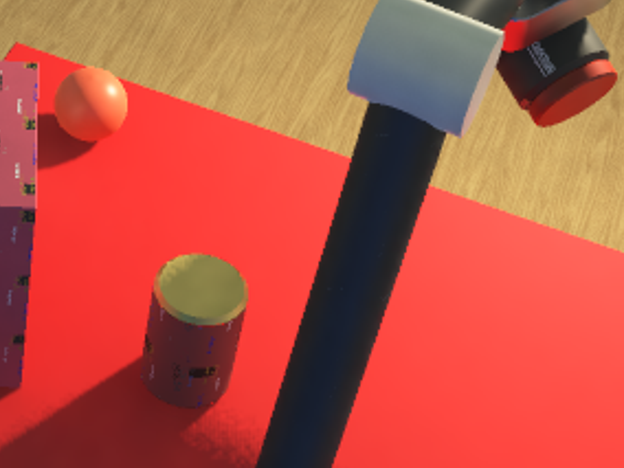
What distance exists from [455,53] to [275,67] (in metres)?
1.95

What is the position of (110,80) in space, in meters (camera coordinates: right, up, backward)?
(-0.180, 0.138, -1.561)

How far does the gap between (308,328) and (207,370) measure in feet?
1.38

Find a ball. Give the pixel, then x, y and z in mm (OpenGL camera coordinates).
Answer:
(91, 104), at (-196, 115, -1545)

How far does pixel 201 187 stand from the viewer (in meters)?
1.58

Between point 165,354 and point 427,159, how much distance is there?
0.52m

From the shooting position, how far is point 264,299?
4.906 ft

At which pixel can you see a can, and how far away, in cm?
[194, 330], 132.7 cm

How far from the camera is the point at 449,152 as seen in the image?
2712 millimetres

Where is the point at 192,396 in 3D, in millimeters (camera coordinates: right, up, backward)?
(-95, -129, -1385)

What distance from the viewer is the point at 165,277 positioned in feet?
4.41

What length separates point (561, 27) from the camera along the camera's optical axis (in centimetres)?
134.0

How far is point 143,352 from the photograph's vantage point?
4.570 feet

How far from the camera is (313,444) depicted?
0.99 meters

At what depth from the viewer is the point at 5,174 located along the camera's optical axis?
125.8cm
